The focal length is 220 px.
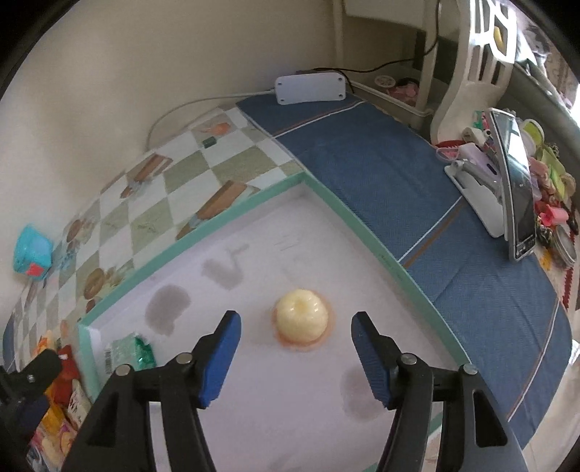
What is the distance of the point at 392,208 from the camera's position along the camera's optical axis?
20.2cm

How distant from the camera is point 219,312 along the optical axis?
17.2 centimetres

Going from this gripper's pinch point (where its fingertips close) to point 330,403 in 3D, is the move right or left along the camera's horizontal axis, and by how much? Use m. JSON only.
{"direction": "right", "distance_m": 0.025}

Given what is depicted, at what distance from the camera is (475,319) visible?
0.14m

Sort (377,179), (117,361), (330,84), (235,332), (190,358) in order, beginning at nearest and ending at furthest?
1. (190,358)
2. (235,332)
3. (117,361)
4. (377,179)
5. (330,84)

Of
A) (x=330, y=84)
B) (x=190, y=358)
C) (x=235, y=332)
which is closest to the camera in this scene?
(x=190, y=358)

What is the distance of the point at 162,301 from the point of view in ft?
0.59

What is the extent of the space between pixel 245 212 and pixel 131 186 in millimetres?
234

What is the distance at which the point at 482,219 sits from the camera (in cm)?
18.4

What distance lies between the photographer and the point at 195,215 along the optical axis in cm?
22.1

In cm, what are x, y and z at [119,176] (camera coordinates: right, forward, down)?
(-30.6, 28.3, -13.9)

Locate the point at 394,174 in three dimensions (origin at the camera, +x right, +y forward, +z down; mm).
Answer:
(114, 222, -92)

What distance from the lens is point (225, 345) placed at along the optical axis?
0.275 ft

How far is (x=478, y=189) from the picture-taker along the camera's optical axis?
0.20 metres

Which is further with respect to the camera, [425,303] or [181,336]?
[181,336]

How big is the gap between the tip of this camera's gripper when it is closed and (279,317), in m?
0.01

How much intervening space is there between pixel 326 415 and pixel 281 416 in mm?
33

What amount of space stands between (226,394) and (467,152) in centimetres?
39.9

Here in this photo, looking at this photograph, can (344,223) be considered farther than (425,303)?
Yes

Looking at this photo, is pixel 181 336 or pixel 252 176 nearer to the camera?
pixel 181 336

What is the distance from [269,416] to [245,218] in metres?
0.17

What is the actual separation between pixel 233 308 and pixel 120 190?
0.29 meters

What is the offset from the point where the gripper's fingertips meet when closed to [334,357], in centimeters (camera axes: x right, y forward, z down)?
(2.8, 1.9, 3.7)

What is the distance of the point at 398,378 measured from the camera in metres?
0.06

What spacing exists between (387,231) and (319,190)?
0.07 meters

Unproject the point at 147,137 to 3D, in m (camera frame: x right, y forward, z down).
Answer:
(-0.258, 0.289, -0.209)

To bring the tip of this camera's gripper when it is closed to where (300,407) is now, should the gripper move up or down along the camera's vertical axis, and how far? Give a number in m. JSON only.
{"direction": "down", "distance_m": 0.072}
